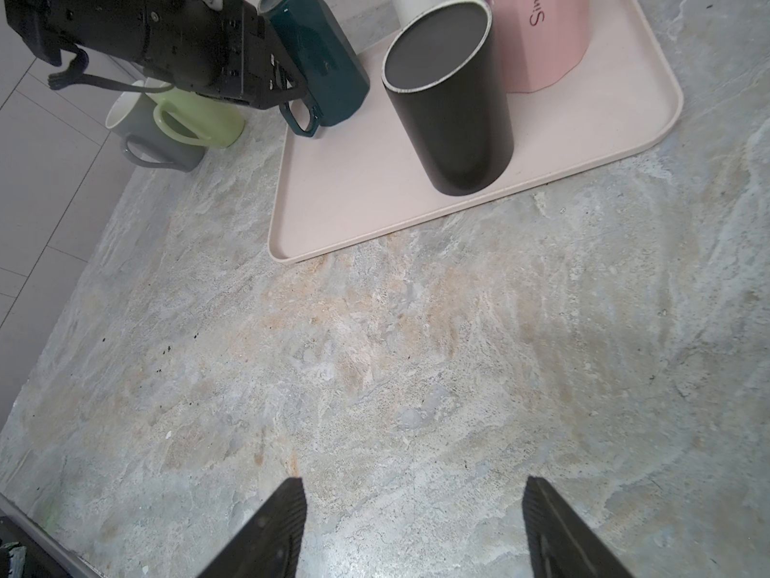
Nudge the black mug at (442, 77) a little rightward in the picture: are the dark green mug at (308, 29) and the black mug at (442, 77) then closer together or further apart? further apart
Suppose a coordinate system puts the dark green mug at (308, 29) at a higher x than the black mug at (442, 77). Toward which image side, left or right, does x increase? left
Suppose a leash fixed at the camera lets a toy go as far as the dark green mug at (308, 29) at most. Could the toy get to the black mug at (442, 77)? yes
